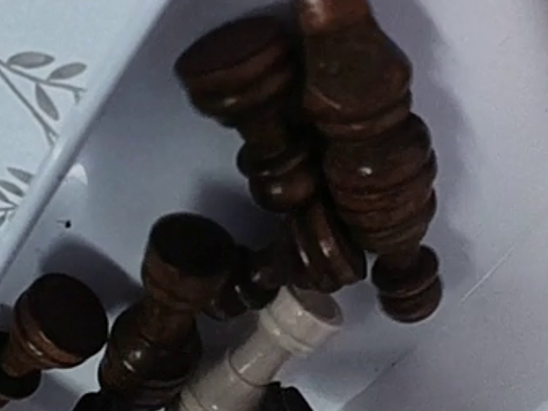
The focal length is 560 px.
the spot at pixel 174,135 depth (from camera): 86mm.
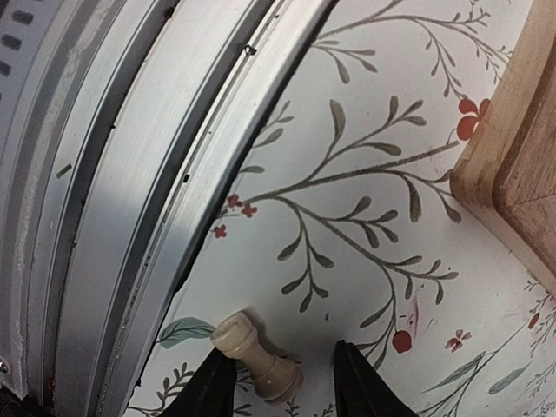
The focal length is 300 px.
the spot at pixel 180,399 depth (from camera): 61mm.
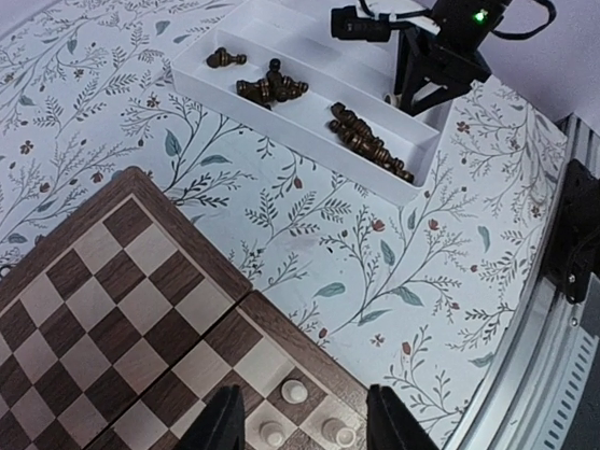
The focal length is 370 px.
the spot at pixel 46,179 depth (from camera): 286mm.
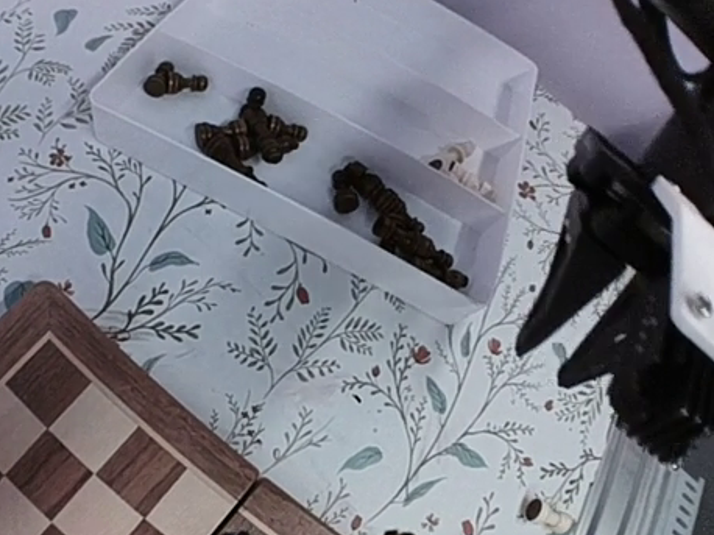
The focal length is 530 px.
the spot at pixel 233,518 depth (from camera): 217mm.
